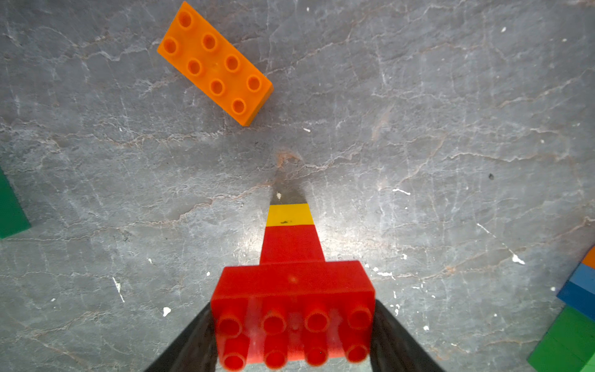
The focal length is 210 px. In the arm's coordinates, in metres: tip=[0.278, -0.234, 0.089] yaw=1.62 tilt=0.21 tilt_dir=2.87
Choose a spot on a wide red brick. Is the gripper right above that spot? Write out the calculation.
Wide red brick: at (291, 283)
Spot straight below the gripper: (295, 306)
Offset right in the picture ≈ -0.001 m
Offset up in the picture ≈ 0.014 m
Picture right, in the arm's axes = (cos(yaw), sin(yaw)) = (cos(1.62), sin(1.62)) = (-0.049, 0.999)
Picture up, in the arm's axes = (-sin(yaw), cos(yaw)) = (-0.999, -0.049)
Move = offset right × picture right + offset up × picture up = -0.001 × (-0.049, 0.999) + 0.014 × (-0.999, -0.049) = (-0.014, -0.002) m
Goal = tip + move = (0.278, -0.234) + (-0.014, -0.002) = (0.264, -0.236) m
Length of the move = √((-0.014)² + (-0.002)²) = 0.014 m
Lined up (within 0.02 m)? 0.014 < 0.02, so yes
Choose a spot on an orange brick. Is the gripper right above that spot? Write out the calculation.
Orange brick: at (214, 64)
Spot straight below the gripper: (295, 306)
Offset right in the picture ≈ -0.045 m
Offset up in the picture ≈ 0.108 m
Picture right, in the arm's axes = (cos(yaw), sin(yaw)) = (cos(1.62), sin(1.62)) = (-0.049, 0.999)
Picture up, in the arm's axes = (-sin(yaw), cos(yaw)) = (-0.999, -0.049)
Move = offset right × picture right + offset up × picture up = -0.045 × (-0.049, 0.999) + 0.108 × (-0.999, -0.049) = (-0.106, -0.050) m
Goal = tip + move = (0.278, -0.234) + (-0.106, -0.050) = (0.172, -0.284) m
Length of the move = √((-0.106)² + (-0.050)²) = 0.117 m
Lined up (within 0.02 m)? 0.117 ≥ 0.02, so no
